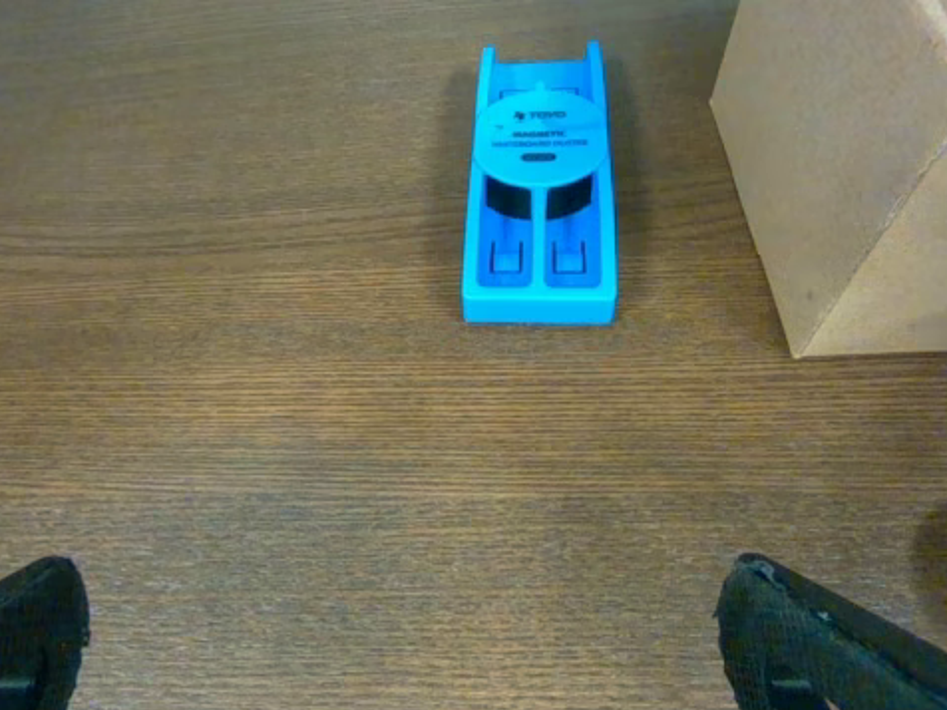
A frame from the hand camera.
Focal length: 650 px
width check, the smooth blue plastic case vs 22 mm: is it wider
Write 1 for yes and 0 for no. 1
